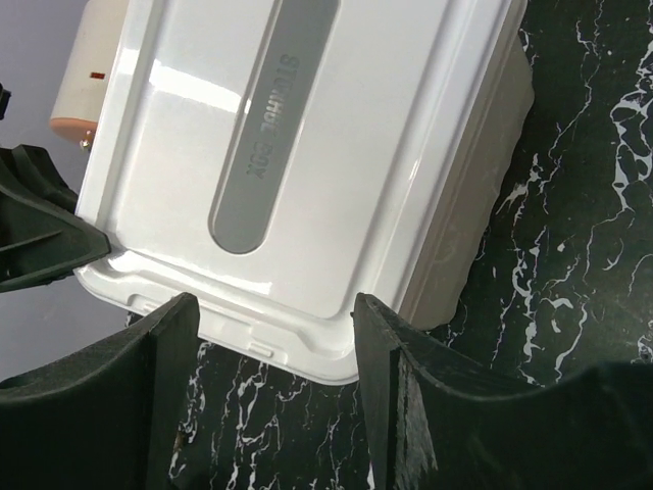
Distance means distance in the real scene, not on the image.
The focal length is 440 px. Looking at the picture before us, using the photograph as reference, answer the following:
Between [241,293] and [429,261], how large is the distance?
4.72 inches

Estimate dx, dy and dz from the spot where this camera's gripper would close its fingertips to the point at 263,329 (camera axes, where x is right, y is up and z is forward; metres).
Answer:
(-0.021, -0.033, 0.122)

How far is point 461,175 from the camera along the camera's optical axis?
28.3 cm

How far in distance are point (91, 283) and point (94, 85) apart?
1.106 ft

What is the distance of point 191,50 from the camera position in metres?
0.259

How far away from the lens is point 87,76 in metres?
0.512

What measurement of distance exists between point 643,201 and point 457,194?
177mm

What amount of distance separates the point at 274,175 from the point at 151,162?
0.257 ft

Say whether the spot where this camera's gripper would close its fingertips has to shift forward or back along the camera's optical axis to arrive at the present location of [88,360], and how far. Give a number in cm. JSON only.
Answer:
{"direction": "back", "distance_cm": 6.4}

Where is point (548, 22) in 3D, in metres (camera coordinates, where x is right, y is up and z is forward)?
(0.213, 0.214, 0.441)

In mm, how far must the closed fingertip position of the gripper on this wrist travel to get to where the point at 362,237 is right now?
122

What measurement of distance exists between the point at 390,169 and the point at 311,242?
2.43 inches

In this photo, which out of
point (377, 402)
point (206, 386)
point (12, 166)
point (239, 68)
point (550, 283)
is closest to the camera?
point (377, 402)

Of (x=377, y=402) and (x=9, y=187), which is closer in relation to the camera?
(x=377, y=402)

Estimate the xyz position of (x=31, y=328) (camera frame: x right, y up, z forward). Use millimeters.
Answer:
(-520, -146, 738)

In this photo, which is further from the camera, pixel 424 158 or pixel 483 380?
pixel 424 158

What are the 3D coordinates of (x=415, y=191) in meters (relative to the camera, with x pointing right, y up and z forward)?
(0.051, 0.031, 0.260)

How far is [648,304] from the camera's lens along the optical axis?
0.351 meters

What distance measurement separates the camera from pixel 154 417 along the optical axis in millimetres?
98

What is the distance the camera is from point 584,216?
389 millimetres

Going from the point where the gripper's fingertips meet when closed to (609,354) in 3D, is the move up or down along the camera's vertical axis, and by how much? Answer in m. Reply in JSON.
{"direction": "down", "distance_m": 0.067}

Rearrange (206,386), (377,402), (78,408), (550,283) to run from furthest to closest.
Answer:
(206,386) > (550,283) > (377,402) > (78,408)

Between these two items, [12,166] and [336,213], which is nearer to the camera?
[336,213]

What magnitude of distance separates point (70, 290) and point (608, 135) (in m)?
0.826

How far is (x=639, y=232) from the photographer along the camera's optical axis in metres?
0.364

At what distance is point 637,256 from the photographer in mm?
361

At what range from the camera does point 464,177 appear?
29.0 cm
